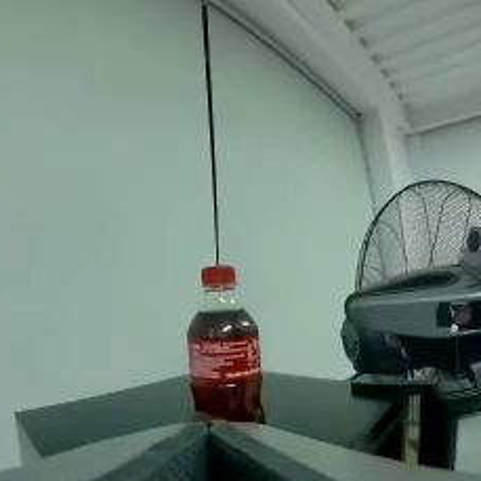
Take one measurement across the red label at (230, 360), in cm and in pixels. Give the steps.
True size ≈ 5.4 cm
Endpoints: (190, 360), (259, 360)
Size in the image = 259 - 190 = 69 px
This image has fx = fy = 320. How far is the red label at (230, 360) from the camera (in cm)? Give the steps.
Distance from the camera = focal length × true size / size in the image = 320 × 5.4 / 69 = 25.0 cm
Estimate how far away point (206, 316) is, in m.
0.26
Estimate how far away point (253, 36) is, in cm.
147.1
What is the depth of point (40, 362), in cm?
69.0
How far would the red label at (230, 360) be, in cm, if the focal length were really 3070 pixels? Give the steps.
Distance from the camera = focal length × true size / size in the image = 3070 × 5.4 / 69 = 240.3 cm
